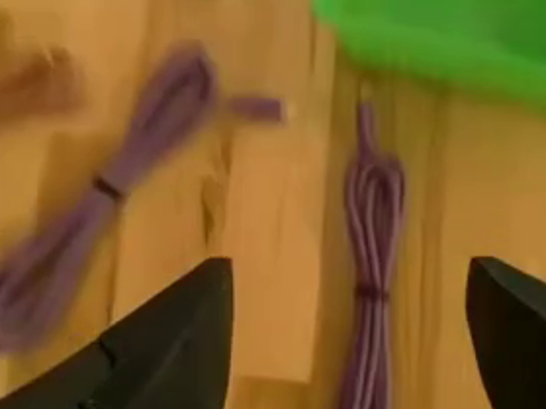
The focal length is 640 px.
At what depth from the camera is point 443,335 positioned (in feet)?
0.869

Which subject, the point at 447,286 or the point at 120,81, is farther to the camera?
the point at 120,81

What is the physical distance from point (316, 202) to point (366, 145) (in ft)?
0.111

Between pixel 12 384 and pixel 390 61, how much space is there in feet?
0.704

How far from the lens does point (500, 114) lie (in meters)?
0.281

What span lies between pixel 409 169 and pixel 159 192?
0.112 m

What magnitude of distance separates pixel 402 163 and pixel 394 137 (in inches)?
0.50

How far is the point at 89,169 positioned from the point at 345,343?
13.8 centimetres

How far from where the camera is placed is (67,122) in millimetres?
296

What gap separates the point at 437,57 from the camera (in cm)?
25.8

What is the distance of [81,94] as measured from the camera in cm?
29.8

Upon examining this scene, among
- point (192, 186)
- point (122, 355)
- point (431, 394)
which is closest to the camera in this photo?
point (122, 355)

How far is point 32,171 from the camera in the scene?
0.959ft

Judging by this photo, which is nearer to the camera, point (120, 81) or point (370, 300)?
point (370, 300)

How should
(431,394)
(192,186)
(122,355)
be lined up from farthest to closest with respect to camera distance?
(192,186)
(431,394)
(122,355)

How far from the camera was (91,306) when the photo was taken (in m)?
0.279

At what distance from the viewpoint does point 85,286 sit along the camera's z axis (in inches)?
11.03

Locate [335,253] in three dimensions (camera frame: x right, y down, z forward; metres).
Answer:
(0.027, 0.021, 0.275)

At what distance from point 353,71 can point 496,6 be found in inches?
2.92

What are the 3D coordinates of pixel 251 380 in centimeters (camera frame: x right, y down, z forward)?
(-0.9, 7.3, 26.7)

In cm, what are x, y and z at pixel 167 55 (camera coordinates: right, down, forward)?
(-5.0, -7.0, 29.9)

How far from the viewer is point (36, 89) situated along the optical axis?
29.3 centimetres
